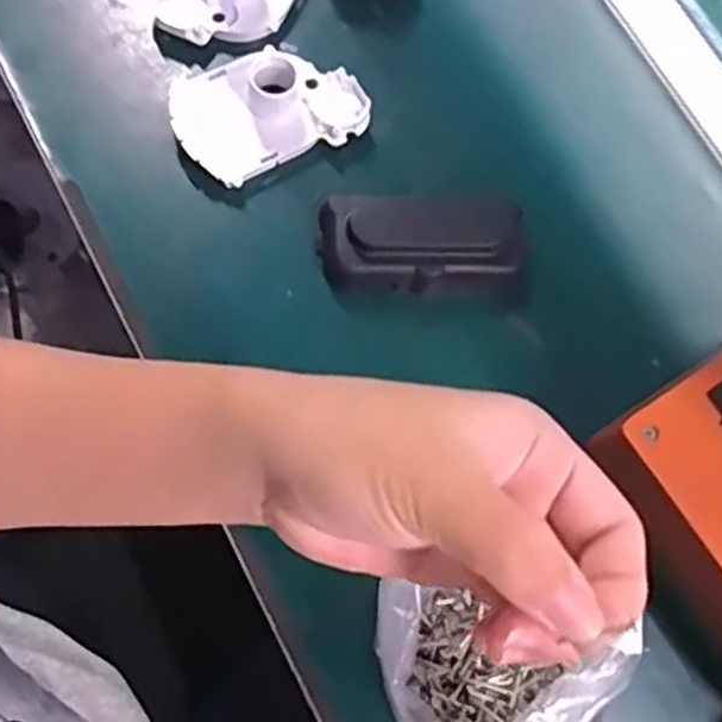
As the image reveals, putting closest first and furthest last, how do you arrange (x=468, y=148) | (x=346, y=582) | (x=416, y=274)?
1. (x=346, y=582)
2. (x=416, y=274)
3. (x=468, y=148)

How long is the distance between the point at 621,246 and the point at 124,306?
0.281 metres

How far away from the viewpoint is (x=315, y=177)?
0.443m

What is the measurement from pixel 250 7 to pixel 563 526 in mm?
357

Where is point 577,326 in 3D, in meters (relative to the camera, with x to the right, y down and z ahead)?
(0.116, -0.019, 0.444)

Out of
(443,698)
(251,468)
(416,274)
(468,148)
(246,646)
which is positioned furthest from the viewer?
(246,646)

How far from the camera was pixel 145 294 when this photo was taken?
0.417m

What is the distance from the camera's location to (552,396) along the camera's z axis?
0.419 m

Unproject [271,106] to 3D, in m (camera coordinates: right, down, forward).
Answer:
(-0.050, -0.141, 0.445)

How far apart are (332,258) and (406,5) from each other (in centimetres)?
17.9

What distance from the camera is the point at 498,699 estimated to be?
1.124ft

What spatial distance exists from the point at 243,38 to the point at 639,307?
0.882 feet

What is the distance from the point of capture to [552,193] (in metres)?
0.482

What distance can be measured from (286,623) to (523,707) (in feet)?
0.356

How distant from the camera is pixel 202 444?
24.0 cm

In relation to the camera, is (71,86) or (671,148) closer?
(71,86)

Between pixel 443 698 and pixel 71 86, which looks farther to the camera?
pixel 71 86

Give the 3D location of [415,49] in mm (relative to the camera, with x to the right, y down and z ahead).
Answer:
(32, -188, 490)

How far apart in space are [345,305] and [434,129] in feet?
0.425

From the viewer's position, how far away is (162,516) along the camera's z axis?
10.61 inches

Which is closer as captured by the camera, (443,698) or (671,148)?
(443,698)

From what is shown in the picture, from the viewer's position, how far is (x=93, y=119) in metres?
0.436

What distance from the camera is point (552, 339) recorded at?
1.432ft
